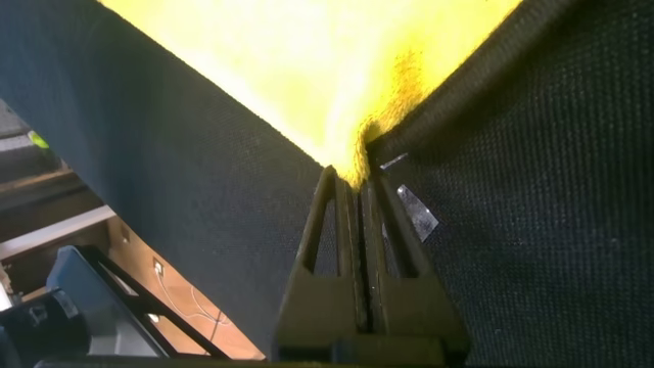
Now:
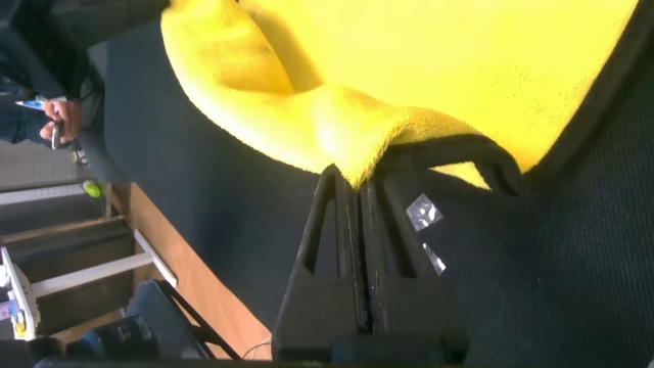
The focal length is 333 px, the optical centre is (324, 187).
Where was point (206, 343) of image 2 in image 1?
[147, 316]
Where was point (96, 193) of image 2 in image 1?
[44, 144]
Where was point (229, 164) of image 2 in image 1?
[114, 82]
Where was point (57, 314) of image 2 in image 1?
[35, 271]
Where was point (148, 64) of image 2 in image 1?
out of view
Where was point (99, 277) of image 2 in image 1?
[68, 232]
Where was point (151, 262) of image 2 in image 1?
hidden
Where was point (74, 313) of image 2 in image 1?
[49, 270]
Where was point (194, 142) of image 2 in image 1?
[67, 56]
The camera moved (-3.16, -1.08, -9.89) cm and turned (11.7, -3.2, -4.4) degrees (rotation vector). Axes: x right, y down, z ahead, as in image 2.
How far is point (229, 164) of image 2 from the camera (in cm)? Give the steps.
In image 1: (114, 82)
Lens distortion: small
With the camera's turn undone = (114, 82) rotated by (-11.7, 3.2, 4.4) degrees = (153, 141)
Disparity in x = 153 − 229 = -76 px
Pixels from centre = 153 − 324 = -171 px
Depth = (focal length × move right − pixels from centre × move ahead) / disparity = (333 × (-3.16) − (-171) × (-9.89)) / (-76) = (-1052.28 − 1691.19) / (-76) = -2743.47 / (-76) = 36.1 cm
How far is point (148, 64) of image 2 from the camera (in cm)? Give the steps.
In image 1: out of view, so can't triangulate
Estimated depth ≈ 43.5 cm
